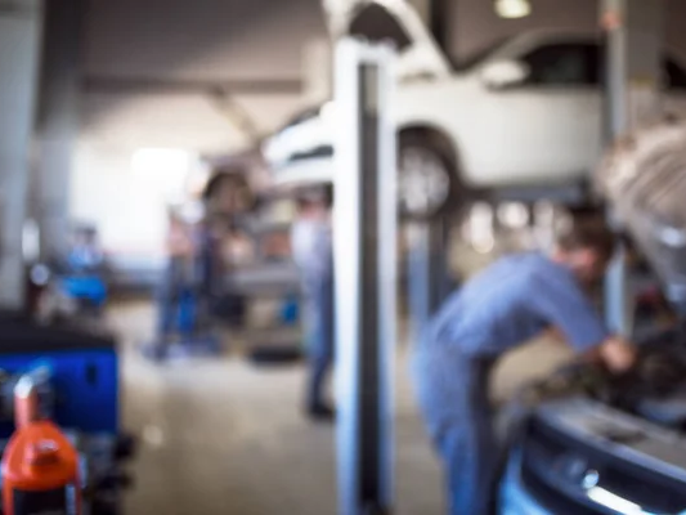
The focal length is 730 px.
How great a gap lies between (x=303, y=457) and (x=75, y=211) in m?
6.15

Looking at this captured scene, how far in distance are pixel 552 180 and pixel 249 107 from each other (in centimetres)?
632

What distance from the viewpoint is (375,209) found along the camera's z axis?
7.82ft

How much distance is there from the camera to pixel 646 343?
2.54 meters

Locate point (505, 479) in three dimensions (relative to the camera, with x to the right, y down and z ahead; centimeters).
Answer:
(46, 63, 205)

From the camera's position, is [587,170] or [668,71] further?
[587,170]

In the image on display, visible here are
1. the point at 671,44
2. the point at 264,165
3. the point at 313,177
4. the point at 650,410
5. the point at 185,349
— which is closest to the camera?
the point at 650,410

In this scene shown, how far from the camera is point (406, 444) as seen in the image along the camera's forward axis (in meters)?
4.22

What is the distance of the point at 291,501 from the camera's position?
3.31m

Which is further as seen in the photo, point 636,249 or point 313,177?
point 313,177

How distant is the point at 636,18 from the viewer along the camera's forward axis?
371cm

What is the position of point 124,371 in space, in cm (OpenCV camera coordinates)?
(-189, 98, 630)

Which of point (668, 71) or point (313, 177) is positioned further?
point (313, 177)

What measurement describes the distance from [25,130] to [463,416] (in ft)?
7.00

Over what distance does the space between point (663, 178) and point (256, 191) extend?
6786 millimetres

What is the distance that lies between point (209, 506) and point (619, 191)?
7.29 ft

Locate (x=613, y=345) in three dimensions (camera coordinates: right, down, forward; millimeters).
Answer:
(786, 256, 2112)

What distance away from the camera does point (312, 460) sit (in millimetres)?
3934

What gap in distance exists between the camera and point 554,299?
221cm

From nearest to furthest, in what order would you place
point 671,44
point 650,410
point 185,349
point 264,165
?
point 650,410 < point 671,44 < point 185,349 < point 264,165

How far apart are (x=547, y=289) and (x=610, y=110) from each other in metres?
2.11

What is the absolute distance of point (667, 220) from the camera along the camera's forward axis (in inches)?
102

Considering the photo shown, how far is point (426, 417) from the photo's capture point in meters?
2.52
